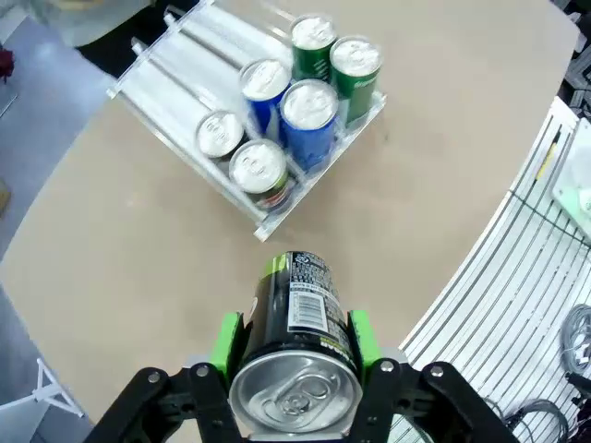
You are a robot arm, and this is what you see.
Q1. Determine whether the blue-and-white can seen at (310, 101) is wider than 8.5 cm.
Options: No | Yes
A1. No

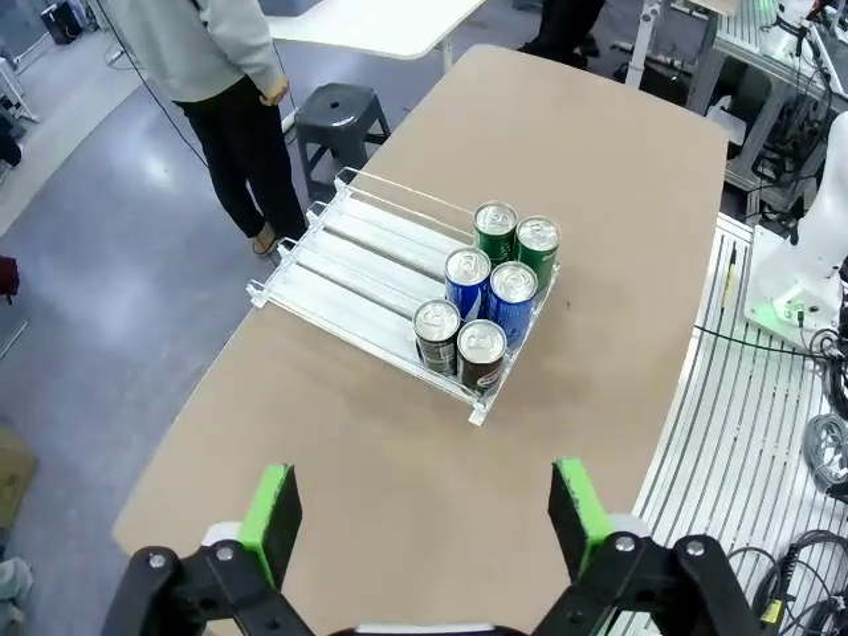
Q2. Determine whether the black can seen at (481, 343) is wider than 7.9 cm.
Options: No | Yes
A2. No

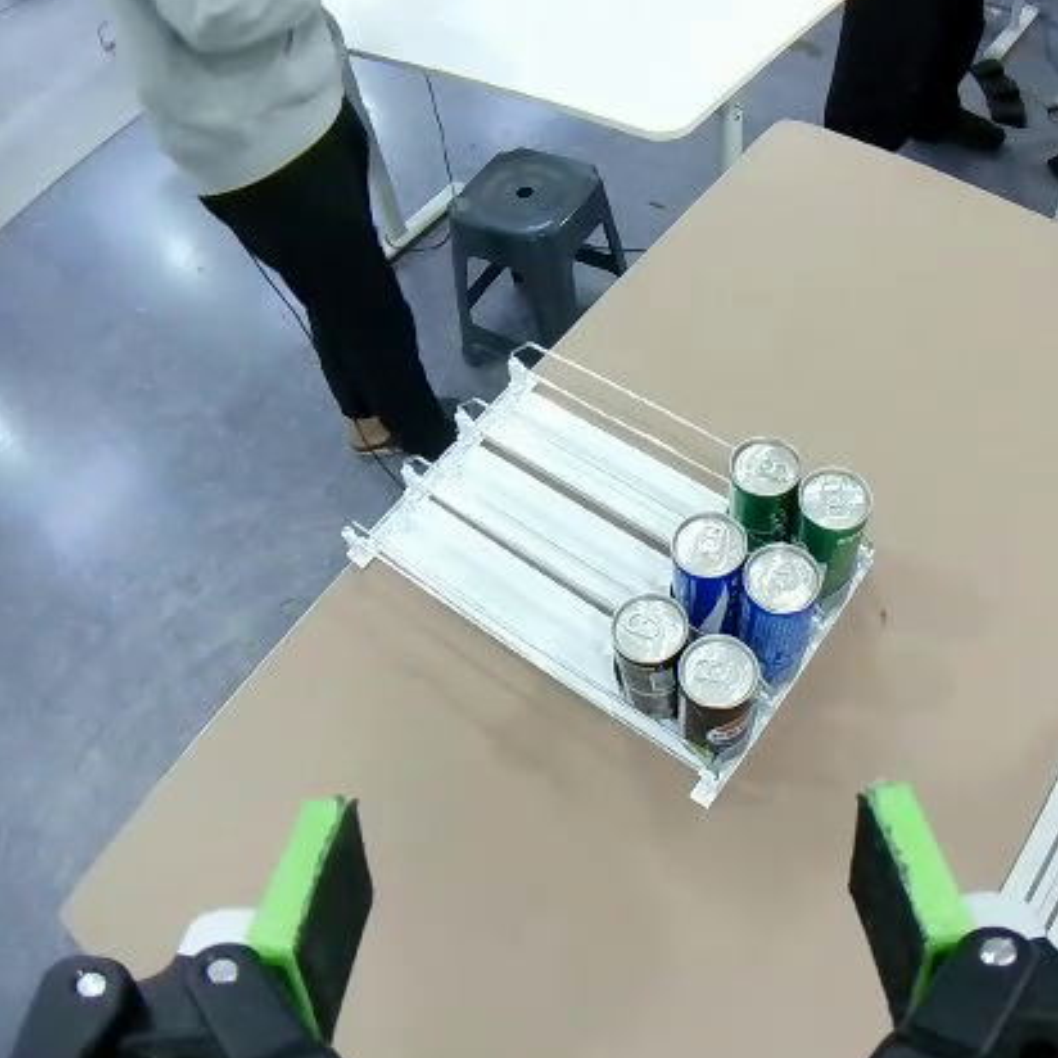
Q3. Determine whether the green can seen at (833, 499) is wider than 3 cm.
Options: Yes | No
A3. Yes

